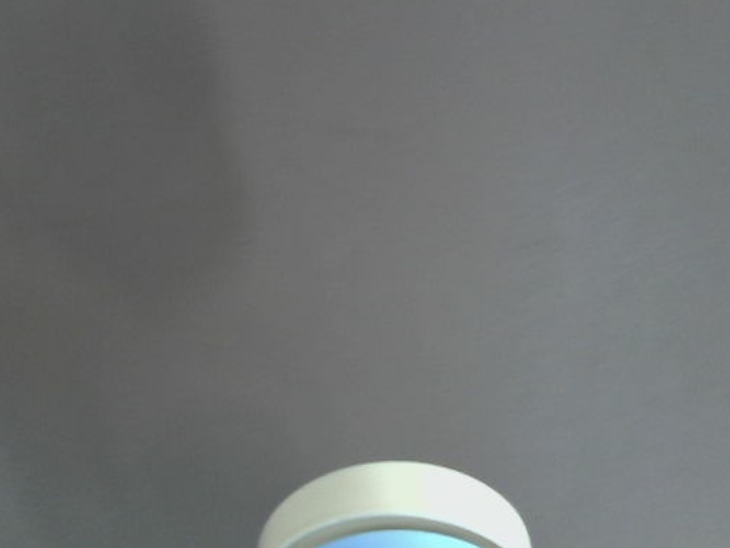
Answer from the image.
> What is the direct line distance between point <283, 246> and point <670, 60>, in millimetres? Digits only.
149
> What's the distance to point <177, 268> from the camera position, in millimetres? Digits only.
243
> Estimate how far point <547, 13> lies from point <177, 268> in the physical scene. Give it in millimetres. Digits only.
155
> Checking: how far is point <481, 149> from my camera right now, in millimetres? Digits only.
235
